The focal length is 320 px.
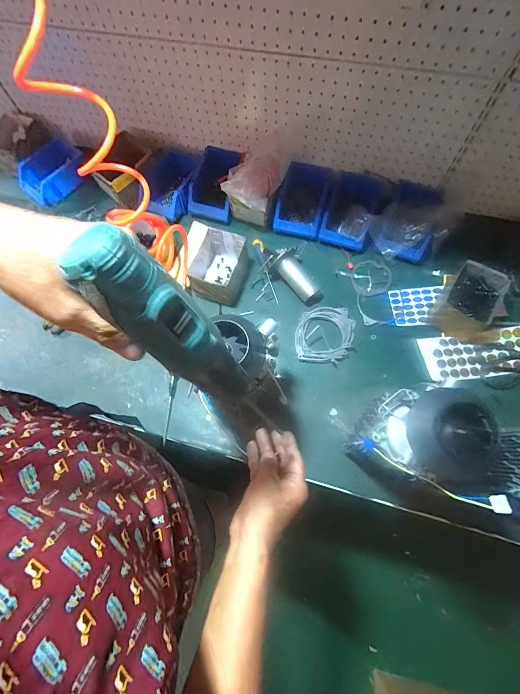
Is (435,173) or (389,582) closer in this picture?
(435,173)

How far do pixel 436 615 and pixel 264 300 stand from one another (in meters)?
1.26

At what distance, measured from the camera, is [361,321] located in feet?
2.54

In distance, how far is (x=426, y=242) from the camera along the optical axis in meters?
0.75

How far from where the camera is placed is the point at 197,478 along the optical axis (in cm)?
72.6

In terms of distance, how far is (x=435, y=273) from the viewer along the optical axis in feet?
2.65

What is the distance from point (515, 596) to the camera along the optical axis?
108.5cm

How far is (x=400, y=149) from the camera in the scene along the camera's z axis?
2.448ft

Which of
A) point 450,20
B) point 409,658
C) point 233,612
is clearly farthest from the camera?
point 409,658

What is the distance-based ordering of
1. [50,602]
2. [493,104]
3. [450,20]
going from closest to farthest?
1. [50,602]
2. [450,20]
3. [493,104]

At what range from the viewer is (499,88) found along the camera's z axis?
59.6cm

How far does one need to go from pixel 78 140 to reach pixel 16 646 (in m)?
1.19

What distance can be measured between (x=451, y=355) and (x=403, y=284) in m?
0.20

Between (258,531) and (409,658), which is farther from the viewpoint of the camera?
(409,658)

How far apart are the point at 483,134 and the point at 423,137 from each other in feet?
0.38

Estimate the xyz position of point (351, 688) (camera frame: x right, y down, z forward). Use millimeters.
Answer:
(303, 1138, 1070)

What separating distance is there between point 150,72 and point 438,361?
0.94 metres

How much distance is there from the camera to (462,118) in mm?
657

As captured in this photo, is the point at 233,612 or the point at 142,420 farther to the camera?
the point at 142,420

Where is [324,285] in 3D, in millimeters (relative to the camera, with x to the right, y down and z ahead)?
(162, -155, 812)

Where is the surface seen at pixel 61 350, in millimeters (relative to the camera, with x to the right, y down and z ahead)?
(-488, 10, 788)

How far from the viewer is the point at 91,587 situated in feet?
0.64

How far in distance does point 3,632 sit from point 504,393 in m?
0.86
